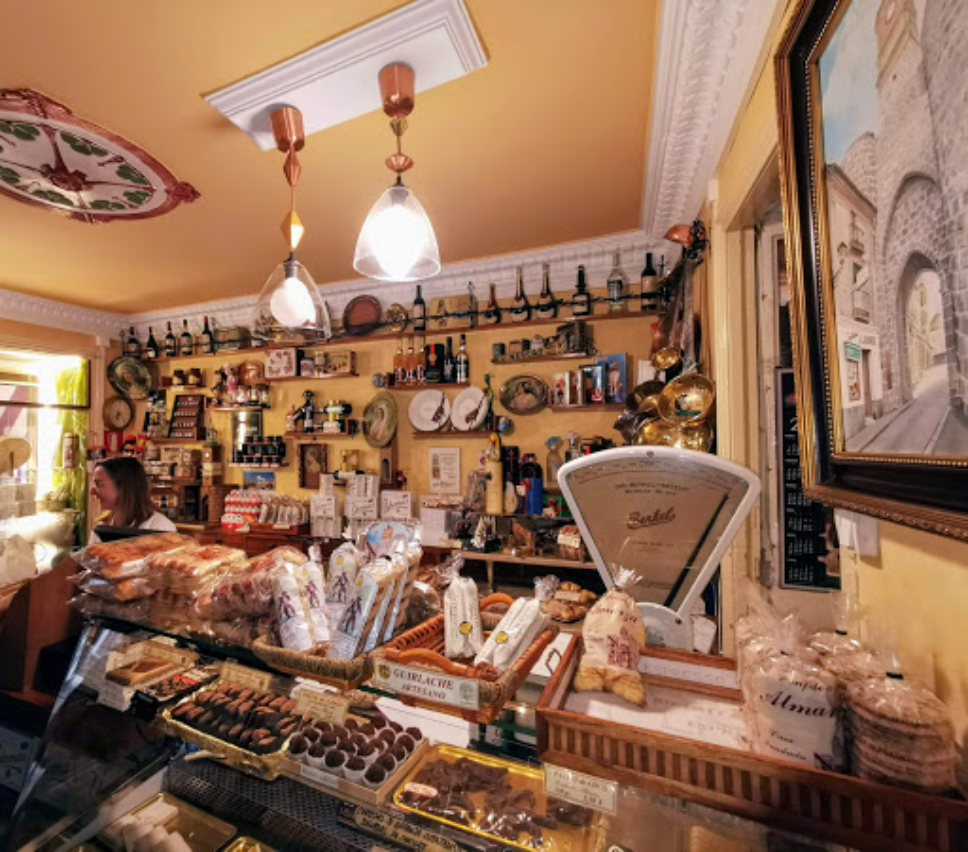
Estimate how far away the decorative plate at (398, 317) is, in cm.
409.4
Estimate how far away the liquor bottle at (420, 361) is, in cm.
398.6
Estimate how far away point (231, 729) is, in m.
1.32
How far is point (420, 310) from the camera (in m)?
3.98
